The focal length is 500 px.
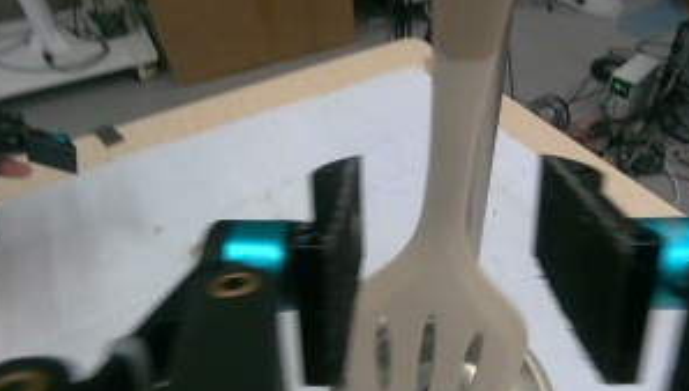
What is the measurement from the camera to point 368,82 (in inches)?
25.36

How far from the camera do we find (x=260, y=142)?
56.6cm

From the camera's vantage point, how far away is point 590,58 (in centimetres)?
194.4

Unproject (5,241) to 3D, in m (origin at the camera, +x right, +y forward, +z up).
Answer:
(-0.302, 0.487, -0.041)

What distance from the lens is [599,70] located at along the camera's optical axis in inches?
72.49

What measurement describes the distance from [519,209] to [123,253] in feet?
1.160

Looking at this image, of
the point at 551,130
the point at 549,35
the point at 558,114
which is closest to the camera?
the point at 551,130

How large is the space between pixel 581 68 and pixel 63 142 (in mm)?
1944

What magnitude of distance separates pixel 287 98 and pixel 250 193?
0.619ft

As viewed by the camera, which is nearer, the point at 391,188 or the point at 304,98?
the point at 391,188

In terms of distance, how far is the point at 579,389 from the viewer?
32.4 cm

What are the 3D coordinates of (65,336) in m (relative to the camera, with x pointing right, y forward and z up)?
(-0.207, 0.403, -0.105)

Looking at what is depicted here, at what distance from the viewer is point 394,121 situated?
0.573 metres

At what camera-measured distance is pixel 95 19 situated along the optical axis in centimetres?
214.8

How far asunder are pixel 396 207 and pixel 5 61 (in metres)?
2.239

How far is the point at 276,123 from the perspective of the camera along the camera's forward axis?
0.589 m

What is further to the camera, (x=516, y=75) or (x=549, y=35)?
(x=549, y=35)
